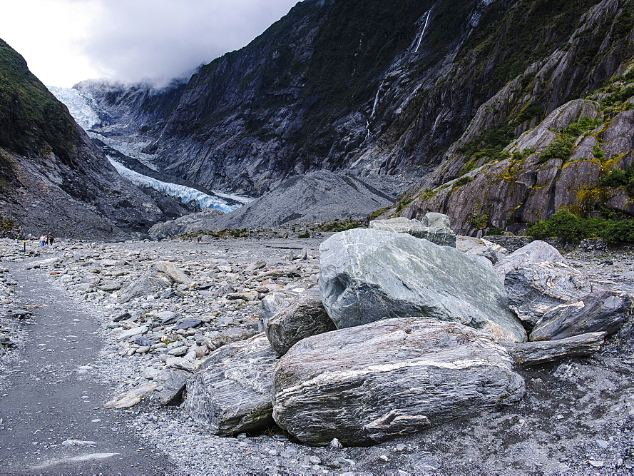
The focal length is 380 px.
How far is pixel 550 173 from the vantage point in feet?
70.0

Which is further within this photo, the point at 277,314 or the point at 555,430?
the point at 277,314

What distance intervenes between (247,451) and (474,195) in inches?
963

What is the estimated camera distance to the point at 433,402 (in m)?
3.80

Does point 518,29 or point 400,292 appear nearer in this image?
point 400,292

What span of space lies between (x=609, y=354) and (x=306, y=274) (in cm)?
950

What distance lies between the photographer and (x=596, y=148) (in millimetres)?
20006

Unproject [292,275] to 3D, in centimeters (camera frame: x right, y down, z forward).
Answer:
(-86, 129, 1302)

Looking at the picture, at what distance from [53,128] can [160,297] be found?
79.5 m

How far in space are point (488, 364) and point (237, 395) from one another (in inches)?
113

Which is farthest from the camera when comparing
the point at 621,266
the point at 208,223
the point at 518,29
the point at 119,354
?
the point at 518,29

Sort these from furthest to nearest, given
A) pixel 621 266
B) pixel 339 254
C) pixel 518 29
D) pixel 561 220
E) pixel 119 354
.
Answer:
pixel 518 29 > pixel 561 220 > pixel 621 266 > pixel 119 354 > pixel 339 254

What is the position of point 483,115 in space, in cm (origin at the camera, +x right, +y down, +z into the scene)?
(2158, -1596, 5055)

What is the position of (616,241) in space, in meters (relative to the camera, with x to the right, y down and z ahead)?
(10.35, 0.13, 13.59)

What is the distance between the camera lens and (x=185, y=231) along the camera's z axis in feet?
182

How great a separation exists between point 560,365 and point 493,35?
86478mm

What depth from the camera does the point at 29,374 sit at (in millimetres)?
5903

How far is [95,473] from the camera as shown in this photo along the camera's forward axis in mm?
3442

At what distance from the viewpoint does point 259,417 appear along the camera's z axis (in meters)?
4.42

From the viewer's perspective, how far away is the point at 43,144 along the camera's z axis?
6583cm

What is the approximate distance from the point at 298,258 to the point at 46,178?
6128cm

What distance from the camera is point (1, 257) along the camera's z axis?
2001cm

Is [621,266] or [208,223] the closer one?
[621,266]
